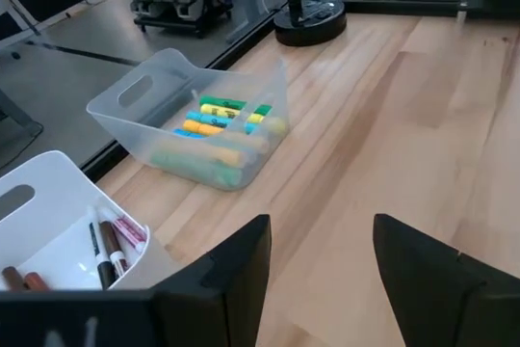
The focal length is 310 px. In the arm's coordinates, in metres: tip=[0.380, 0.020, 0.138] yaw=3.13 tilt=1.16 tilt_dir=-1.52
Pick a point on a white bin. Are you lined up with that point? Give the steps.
White bin: pixel (43, 226)
Going straight down, the gripper lands: below the picture
Offset right in the picture ≈ -0.288 m
Offset up in the picture ≈ 0.124 m
Picture right, in the arm's axes = (cos(yaw), sin(yaw)) = (cos(3.13), sin(3.13)) = (-1.000, 0.012)
Picture up, in the arm's axes = (-sin(yaw), cos(yaw)) = (-0.012, -1.000)
Move = offset right × picture right + offset up × picture up = -0.288 × (-1.000, 0.012) + 0.124 × (-0.012, -1.000) = (0.287, -0.127) m
New position = tip + move = (0.380, 0.020) + (0.287, -0.127) = (0.667, -0.107) m
Distance to move = √(0.287² + (-0.127)²) = 0.314 m
Lined up (within 0.02 m)? 0.314 ≥ 0.02, so no
